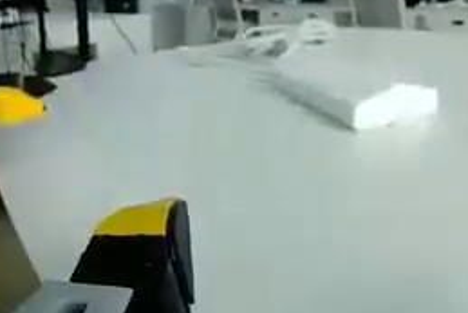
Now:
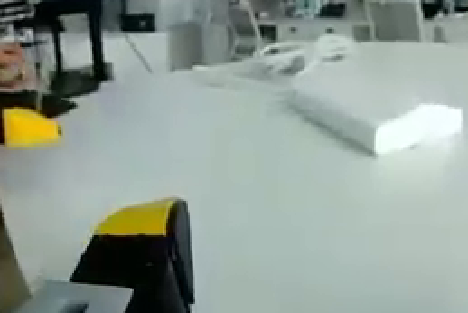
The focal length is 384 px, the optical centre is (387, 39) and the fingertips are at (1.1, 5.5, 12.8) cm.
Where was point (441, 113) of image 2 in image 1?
[416, 92]
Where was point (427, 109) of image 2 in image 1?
[402, 88]
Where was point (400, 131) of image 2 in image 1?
[377, 108]
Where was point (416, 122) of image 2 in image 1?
[392, 100]
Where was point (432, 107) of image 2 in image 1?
[407, 87]
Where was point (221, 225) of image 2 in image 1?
[212, 208]
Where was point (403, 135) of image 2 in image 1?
[380, 112]
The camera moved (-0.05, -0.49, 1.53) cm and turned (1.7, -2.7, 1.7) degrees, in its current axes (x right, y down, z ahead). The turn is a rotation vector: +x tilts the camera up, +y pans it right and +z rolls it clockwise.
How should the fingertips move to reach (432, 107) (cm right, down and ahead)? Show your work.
Same point in image 1: (407, 87)
Lens distortion: small
Without the rotation = (407, 87) rotated by (-1.7, 2.7, -1.7) degrees = (427, 98)
Parallax in y = 98 - 107 = -9 px, too small to triangulate
Estimated depth ≈ 31.8 cm
Right of the camera = (x - centre x) * depth / focal length = (432 - 387) * 31.8 / 384 = 3.7 cm
Down from the camera = (y - centre y) * depth / focal length = (107 - 39) * 31.8 / 384 = 5.6 cm
From the fingertips = (right, down, depth) - fingertips = (3.7, 5.6, 31.8) - (1.1, 5.5, 12.8) = (2.6, 0.1, 19.0) cm
If I closed now, would that point be between the fingertips? no
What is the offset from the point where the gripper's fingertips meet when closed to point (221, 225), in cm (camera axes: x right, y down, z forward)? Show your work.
Same point in image 1: (212, 208)
Lens distortion: too large to triangulate
Estimated depth ≈ 19.1 cm
Right of the camera ≈ -9.8 cm
Down from the camera ≈ 10.9 cm
From the fingertips = (right, down, depth) - fingertips = (-9.8, 10.9, 19.1) - (1.1, 5.5, 12.8) = (-10.9, 5.4, 6.3) cm
If I closed now, would that point be between the fingertips? no
